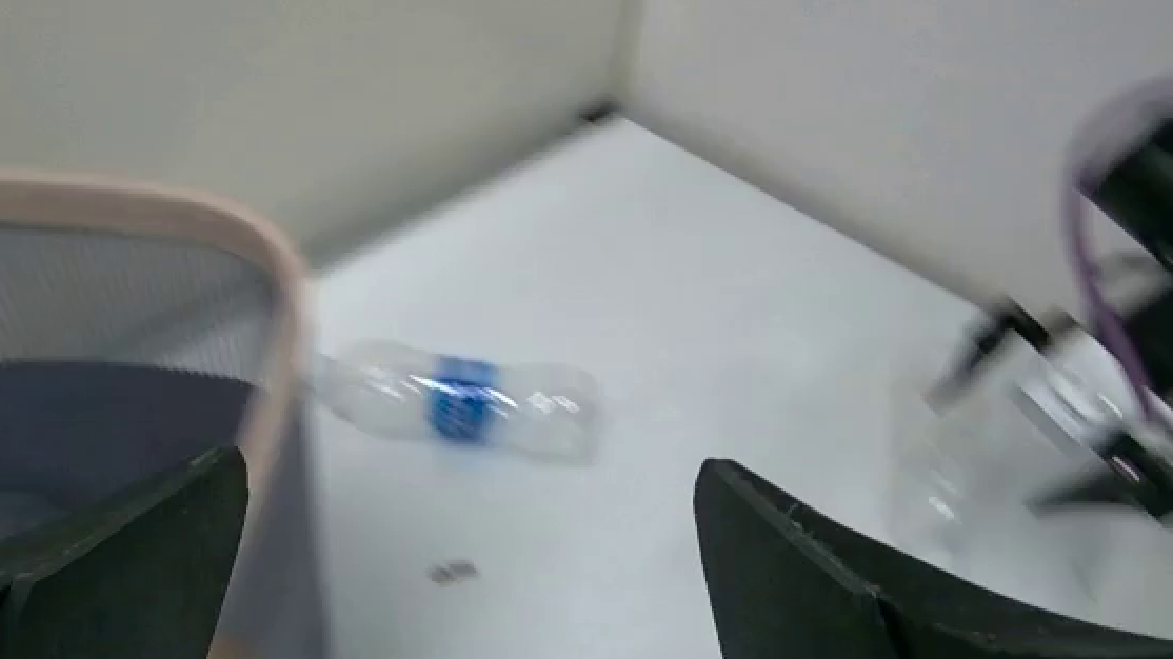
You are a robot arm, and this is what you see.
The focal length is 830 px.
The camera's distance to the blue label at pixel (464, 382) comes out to 0.624 metres.
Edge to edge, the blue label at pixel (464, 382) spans 0.046 metres.
